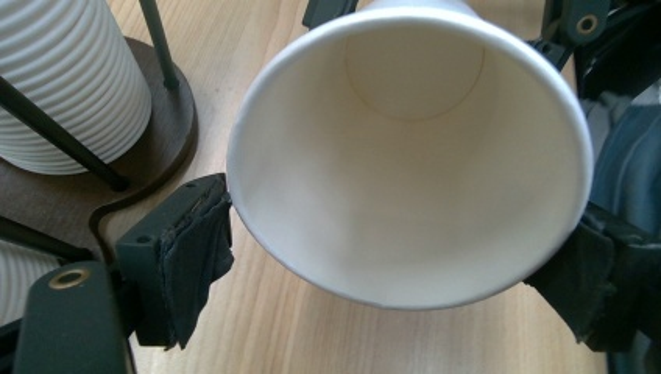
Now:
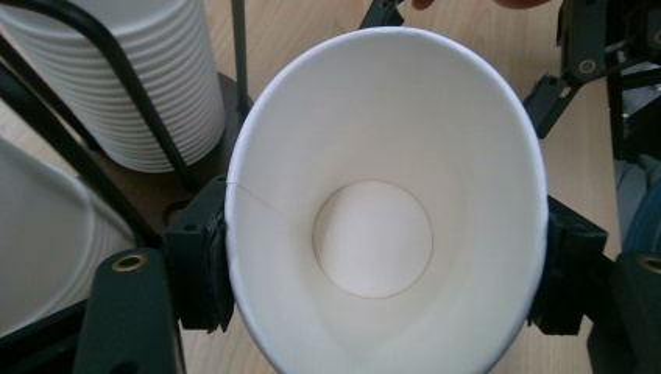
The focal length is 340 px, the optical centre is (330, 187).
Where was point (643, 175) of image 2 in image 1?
[605, 113]
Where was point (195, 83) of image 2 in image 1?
[92, 60]
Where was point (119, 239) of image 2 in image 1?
[27, 268]
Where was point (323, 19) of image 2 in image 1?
out of view
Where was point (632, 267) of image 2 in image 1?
on the gripper
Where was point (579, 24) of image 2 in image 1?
moved
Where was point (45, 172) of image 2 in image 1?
out of view
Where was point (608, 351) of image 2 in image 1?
on the gripper
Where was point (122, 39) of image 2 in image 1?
out of view
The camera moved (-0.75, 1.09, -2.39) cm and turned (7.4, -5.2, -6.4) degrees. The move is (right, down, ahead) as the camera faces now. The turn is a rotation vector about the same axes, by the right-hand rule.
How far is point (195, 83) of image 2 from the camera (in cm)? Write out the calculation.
In image 1: (92, 60)
Lens distortion: small
With the camera's turn undone = (92, 60) rotated by (-7.4, 5.2, 6.4) degrees = (155, 92)
Shift in x = 155 - 195 = -40 px
Pixels from centre = 155 - 330 = -175 px
Depth = (focal length × move right - pixels from centre × move ahead) / shift = (340 × (-0.75) - (-175) × (-2.39)) / (-40) = (-255 - 418.25) / (-40) = -673.25 / (-40) = 16.8 cm
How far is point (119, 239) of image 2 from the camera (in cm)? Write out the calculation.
In image 1: (27, 268)
Lens distortion: small
With the camera's turn undone = (27, 268) rotated by (-7.4, 5.2, 6.4) degrees = (61, 276)
Shift in x = 61 - 119 = -58 px
Pixels from centre = 61 - 330 = -269 px
Depth = (focal length × move right - pixels from centre × move ahead) / shift = (340 × (-0.75) - (-269) × (-2.39)) / (-58) = (-255 - 642.91) / (-58) = -897.91 / (-58) = 15.5 cm
